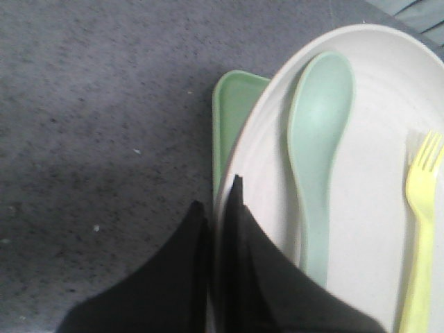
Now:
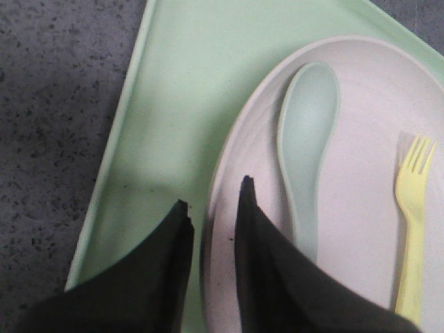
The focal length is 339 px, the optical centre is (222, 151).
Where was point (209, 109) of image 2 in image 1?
hidden
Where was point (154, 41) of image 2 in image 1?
[217, 162]
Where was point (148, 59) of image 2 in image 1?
[217, 172]
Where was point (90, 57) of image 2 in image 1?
[191, 179]
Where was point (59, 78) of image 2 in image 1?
[183, 194]
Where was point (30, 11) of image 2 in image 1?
[163, 166]
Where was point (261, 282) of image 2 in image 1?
on the gripper
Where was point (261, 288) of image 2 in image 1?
on the gripper
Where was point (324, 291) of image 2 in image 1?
on the gripper
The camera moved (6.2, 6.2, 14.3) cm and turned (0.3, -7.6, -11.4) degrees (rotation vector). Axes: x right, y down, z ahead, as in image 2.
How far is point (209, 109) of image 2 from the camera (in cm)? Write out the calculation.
Match in image 1: hidden, so can't triangulate
Depth by eye: about 16.4 cm
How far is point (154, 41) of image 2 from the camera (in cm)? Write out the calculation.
Match in image 1: (217, 162)
Lens distortion: small
Corrected for the turn = (217, 162) rotated by (-0.3, 7.6, 11.4) degrees = (260, 167)
Shift in y = 167 - 41 = 126 px
Pixels from centre = 167 - 151 = 16 px
Depth = (focal length * move down - pixels from centre * move ahead) / shift = (339 * 6.2 - 16 * 14.3) / 126 = (2101.8 - 228.8) / 126 = 1873 / 126 = 14.9 cm
